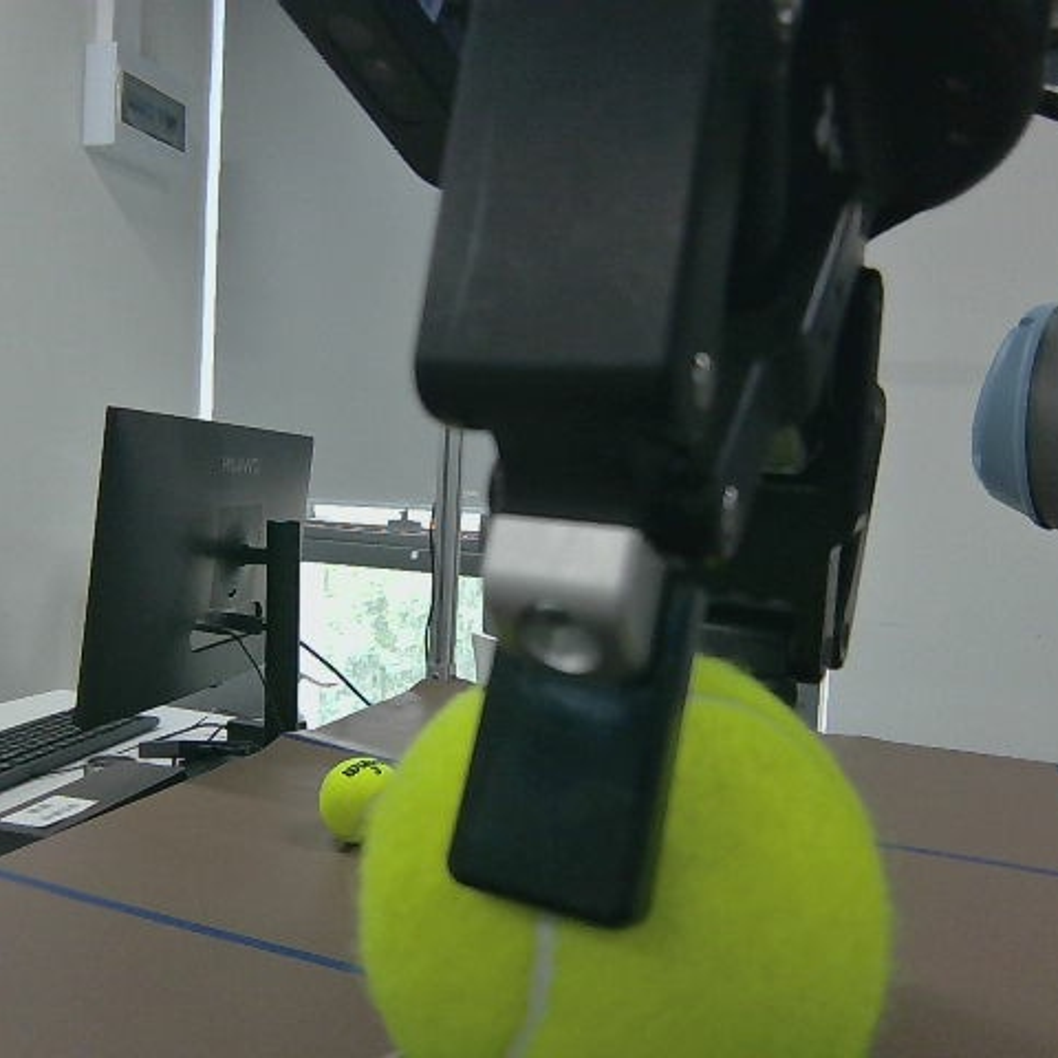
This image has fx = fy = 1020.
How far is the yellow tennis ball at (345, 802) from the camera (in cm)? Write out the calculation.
True span ~ 6.4 cm
Edges: (332, 832), (367, 756)
Apparent span = sqrt((367 - 332)**2 + (832 - 756)**2) = 84 px
Depth = focal length * true span / apparent span = 1020 * 6.4 / 84 = 77.7 cm
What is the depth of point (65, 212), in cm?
227.7
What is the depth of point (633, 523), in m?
0.103
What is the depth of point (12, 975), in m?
0.586
